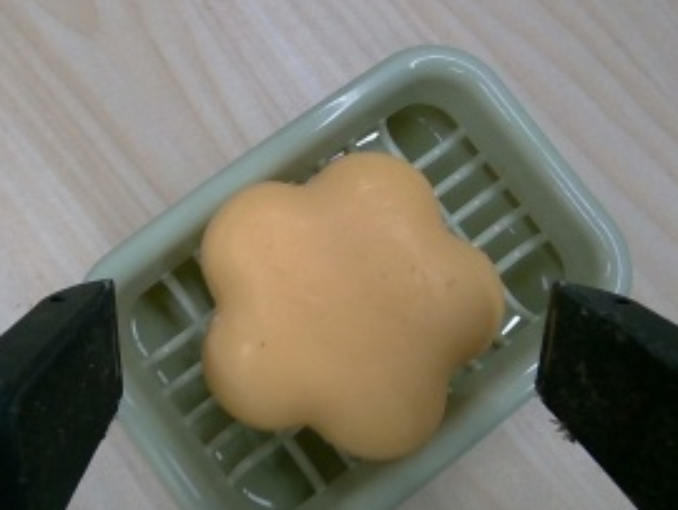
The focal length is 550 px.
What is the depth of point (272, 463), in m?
0.142
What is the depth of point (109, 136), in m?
0.161
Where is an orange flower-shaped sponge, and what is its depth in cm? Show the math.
Position in the image: (357, 295)
Endpoints: (352, 154), (352, 453)
Size in the image = 453 - 154 = 299 px
Actual size: about 6.0 cm
Distance from the camera = focal length * actual size / size in the image = 550 * 6.0 / 299 = 11.0 cm
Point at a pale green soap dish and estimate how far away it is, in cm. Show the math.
Position in the image: (279, 498)
Endpoints: (149, 457), (557, 151)
Size in the image = sqrt((557 - 149)^2 + (457 - 151)^2) = 510 px
Actual size: about 12.0 cm
Distance from the camera = focal length * actual size / size in the image = 550 * 12.0 / 510 = 12.9 cm
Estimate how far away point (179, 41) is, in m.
0.166
